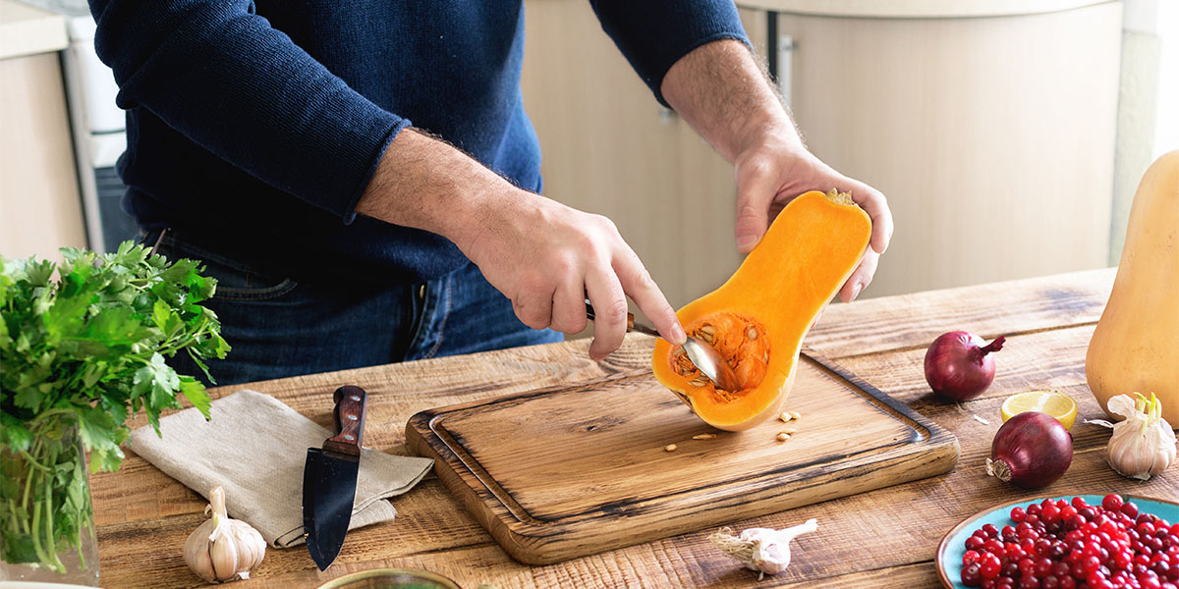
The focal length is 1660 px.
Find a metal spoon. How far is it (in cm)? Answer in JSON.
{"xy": [692, 351], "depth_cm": 145.4}
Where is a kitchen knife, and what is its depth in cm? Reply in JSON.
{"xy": [334, 479], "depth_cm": 128.9}
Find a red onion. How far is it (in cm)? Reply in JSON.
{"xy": [1031, 450], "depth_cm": 130.9}
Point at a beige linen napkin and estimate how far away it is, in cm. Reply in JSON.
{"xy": [265, 463], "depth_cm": 138.8}
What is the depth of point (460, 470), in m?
1.357
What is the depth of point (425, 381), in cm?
158.0
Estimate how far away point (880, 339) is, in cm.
164.8
